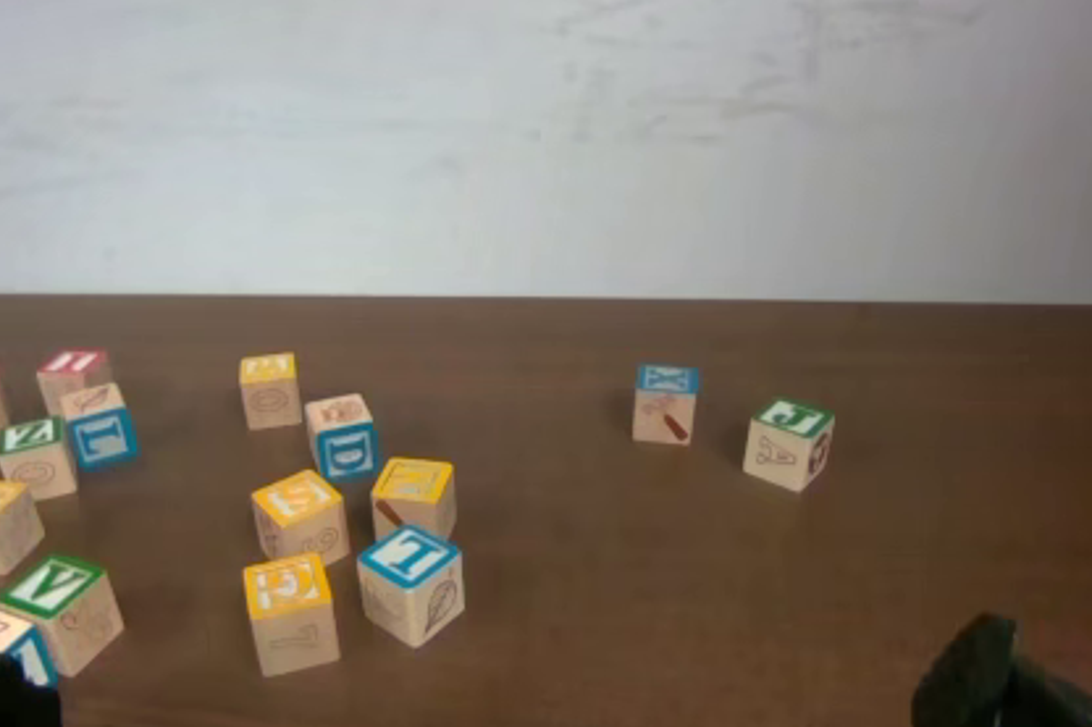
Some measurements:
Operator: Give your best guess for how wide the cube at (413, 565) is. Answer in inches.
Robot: Close to 1.8 inches.
